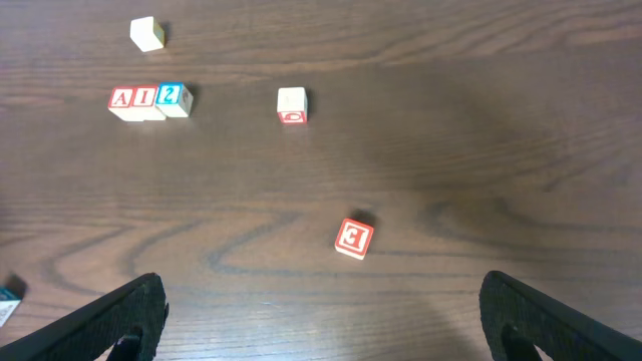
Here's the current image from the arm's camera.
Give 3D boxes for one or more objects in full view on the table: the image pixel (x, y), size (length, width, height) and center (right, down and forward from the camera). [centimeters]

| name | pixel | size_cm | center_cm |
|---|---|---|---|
| plain white cube | [292, 102] | [3.2, 3.2, 3.1] | [-3.3, -8.6, 38.0] |
| blue number cube | [174, 99] | [3.1, 2.9, 3.3] | [-17.7, -9.6, 39.6] |
| red letter cube | [120, 101] | [3.4, 3.0, 3.2] | [-23.8, -9.3, 40.1] |

